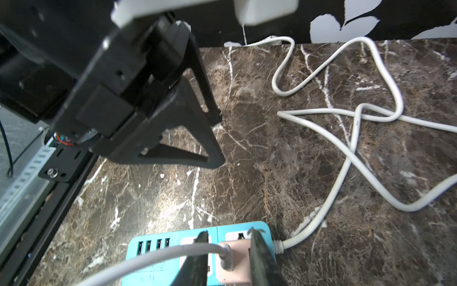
With the gripper as reference, the blue power strip at (153, 243) sits to the left.
Before approaching the pink USB adapter at (237, 267), the arm must first move 0.7 centimetres to the right and 3.4 centimetres down.
Along where the gripper points, the separation between its tips and the blue power strip at (153, 243) is 5.1 centimetres.
